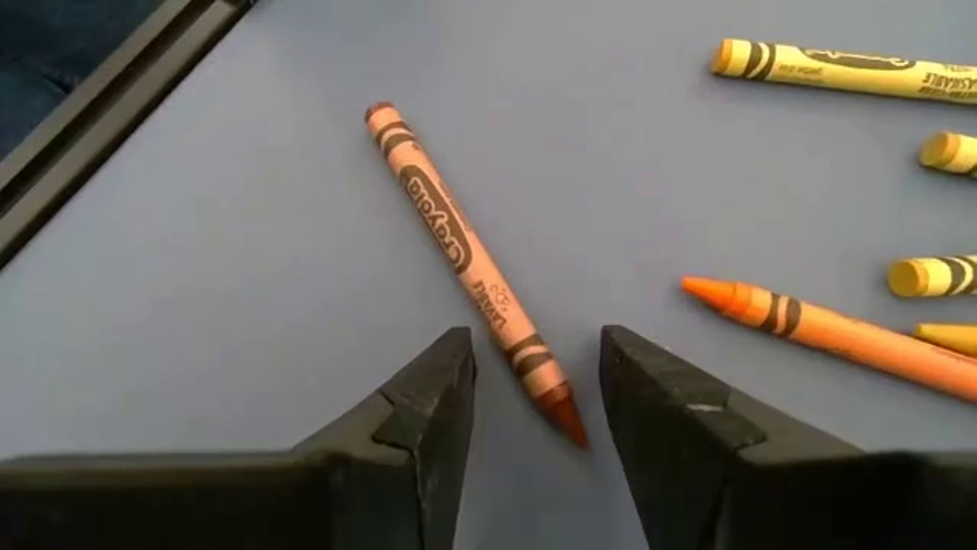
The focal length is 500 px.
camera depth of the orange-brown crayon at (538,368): 9.3 cm
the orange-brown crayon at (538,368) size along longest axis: 8.5 cm
